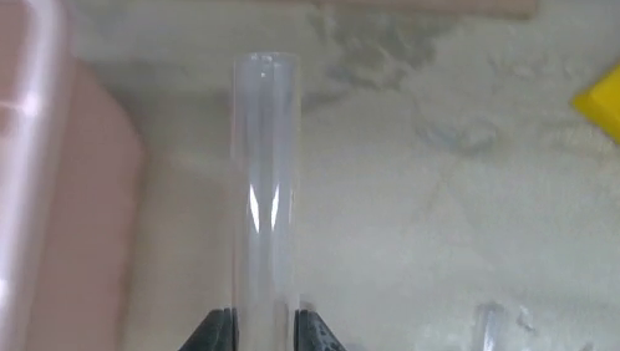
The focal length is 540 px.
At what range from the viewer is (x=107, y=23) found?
1.254 ft

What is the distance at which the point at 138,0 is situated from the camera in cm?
38.3

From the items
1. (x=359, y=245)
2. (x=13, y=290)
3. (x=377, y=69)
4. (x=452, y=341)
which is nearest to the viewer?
(x=13, y=290)

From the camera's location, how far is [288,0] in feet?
1.19

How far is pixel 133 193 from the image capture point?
32.7cm

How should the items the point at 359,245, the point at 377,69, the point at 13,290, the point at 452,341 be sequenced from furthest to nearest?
the point at 377,69
the point at 359,245
the point at 452,341
the point at 13,290

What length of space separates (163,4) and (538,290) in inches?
11.93

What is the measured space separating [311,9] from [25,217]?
0.24 m

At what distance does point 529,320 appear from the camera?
0.29 m

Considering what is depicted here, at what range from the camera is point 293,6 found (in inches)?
14.39

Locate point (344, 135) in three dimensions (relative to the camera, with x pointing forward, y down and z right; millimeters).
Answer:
(335, -25, 20)

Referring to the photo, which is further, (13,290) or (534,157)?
(534,157)

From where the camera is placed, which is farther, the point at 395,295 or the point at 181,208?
the point at 181,208

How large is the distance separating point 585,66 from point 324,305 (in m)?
0.21

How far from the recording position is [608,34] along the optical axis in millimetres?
333

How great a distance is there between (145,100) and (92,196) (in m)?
0.11

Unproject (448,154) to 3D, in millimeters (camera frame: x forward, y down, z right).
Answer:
(324, -12, 81)

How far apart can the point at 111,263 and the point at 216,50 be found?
0.16 m

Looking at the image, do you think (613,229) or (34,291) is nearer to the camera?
(34,291)

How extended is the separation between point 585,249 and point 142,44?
306 mm

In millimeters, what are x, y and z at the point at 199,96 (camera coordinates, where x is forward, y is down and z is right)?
(356, -52, -74)

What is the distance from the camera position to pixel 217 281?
0.32m

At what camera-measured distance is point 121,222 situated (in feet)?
1.01
